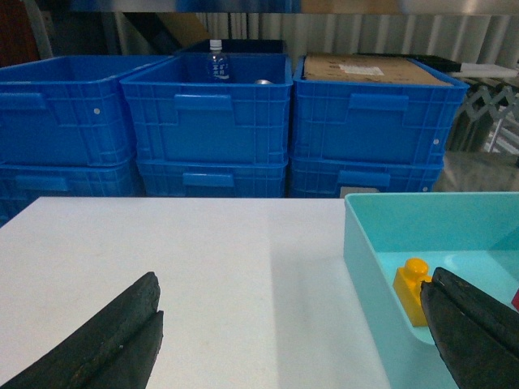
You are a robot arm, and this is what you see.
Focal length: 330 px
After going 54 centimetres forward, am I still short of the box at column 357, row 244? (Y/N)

N.

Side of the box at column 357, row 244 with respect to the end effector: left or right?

Right.

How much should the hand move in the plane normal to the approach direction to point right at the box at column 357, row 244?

10.4 centimetres to the right, 17.9 centimetres down.

